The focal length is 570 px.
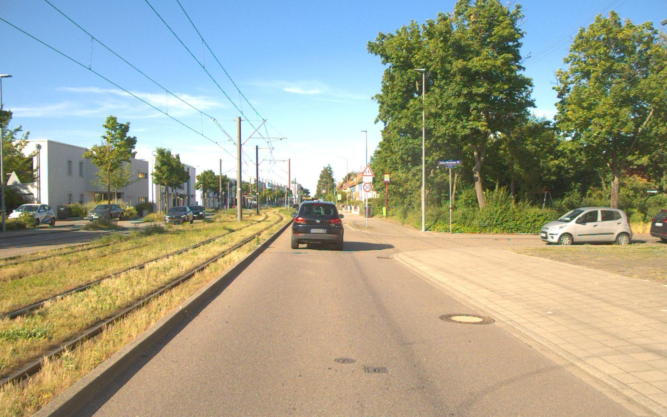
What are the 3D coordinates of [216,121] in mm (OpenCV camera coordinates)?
(-8258, -5869, 40342)

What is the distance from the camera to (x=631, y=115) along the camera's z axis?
1144 inches

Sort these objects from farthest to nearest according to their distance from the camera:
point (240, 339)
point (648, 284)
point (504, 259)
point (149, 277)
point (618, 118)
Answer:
point (618, 118), point (504, 259), point (149, 277), point (648, 284), point (240, 339)

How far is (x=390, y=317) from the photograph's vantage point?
823cm

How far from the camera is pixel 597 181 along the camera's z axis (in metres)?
54.1

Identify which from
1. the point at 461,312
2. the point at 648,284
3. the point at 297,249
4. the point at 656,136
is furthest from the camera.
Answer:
the point at 656,136

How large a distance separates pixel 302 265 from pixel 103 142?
2933 cm

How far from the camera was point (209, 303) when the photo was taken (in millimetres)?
8905

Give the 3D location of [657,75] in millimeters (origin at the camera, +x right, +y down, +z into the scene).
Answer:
(17078, -6683, 29961)

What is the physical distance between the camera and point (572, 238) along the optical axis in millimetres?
23269

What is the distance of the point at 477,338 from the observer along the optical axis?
6875mm

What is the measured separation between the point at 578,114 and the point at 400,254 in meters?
15.8

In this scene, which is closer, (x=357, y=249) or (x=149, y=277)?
(x=149, y=277)

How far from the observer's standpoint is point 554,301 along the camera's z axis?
29.4 feet

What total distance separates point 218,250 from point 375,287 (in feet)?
26.5

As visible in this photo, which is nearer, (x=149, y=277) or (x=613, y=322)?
(x=613, y=322)

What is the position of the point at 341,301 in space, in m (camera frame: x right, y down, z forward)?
(0.14, 1.47, 9.51)

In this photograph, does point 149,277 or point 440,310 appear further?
point 149,277

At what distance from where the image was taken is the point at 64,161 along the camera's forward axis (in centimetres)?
5970

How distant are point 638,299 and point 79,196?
6334 cm

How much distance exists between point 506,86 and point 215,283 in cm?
2191

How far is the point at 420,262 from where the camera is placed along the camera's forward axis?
52.3ft

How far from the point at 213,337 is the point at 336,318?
1.89 metres
